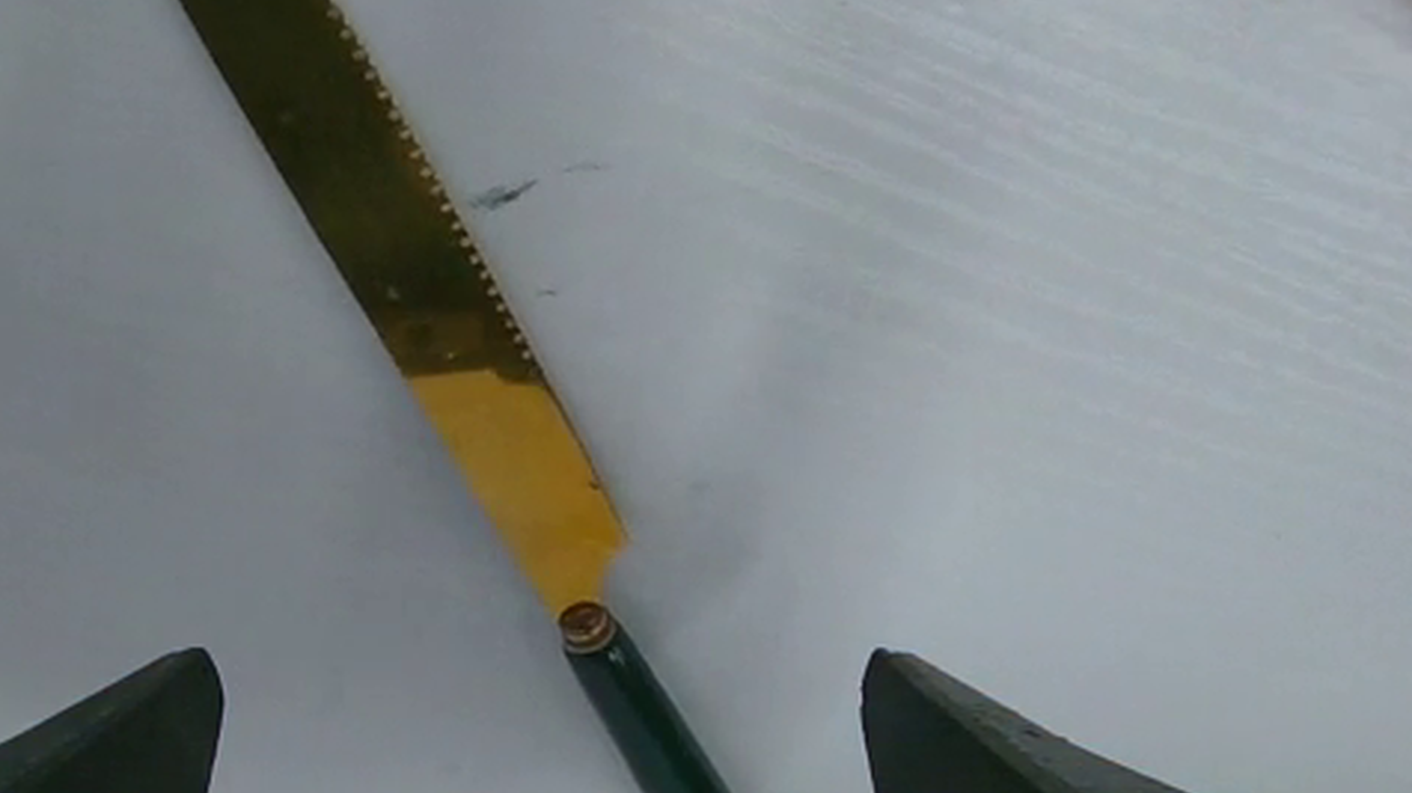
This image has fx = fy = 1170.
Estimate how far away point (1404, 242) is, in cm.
14.0
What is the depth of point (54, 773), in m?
0.103
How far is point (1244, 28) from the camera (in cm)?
12.3
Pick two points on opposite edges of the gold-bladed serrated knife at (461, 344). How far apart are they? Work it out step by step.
Real size ≈ 1.5 cm
Endpoints: (406, 378), (508, 317)
Apparent size = √((508 - 406)² + (378 - 317)²) = 119 px
